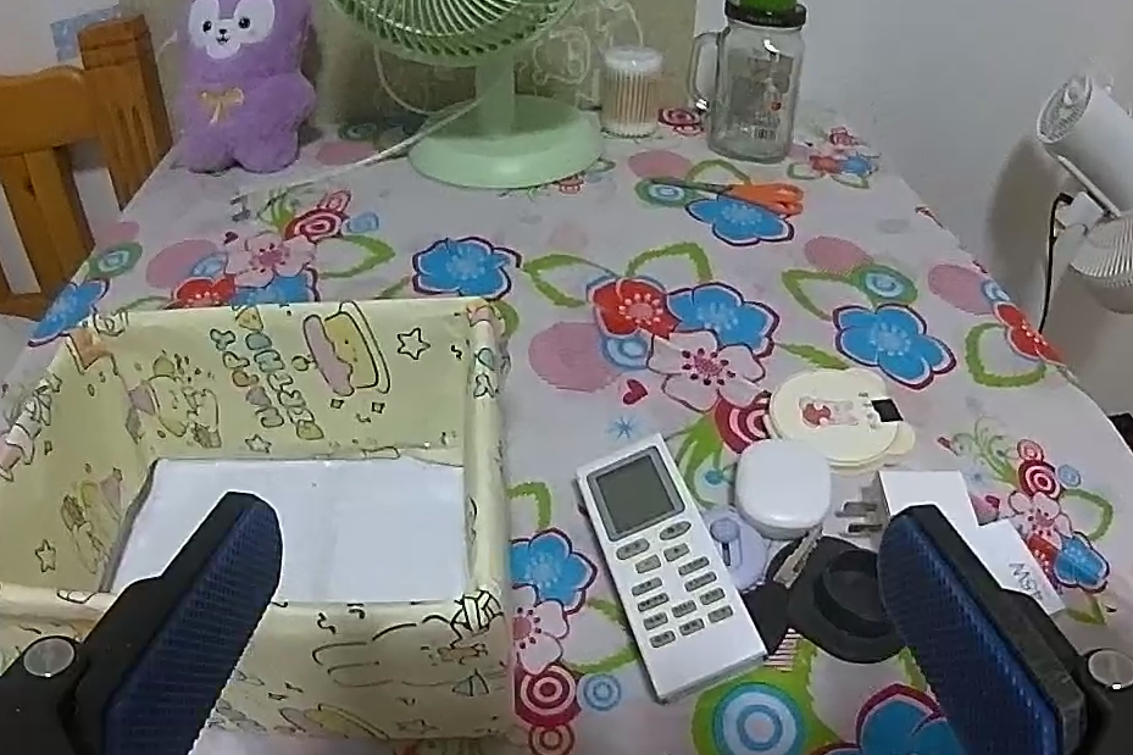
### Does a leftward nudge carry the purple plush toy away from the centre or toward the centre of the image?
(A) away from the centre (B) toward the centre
(A) away from the centre

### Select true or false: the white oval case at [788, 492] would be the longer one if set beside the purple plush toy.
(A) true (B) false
(B) false

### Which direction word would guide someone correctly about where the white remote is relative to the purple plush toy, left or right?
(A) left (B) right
(B) right

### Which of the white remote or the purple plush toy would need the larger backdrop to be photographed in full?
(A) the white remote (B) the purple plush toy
(B) the purple plush toy

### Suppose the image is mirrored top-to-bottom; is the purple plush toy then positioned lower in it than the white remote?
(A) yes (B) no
(A) yes

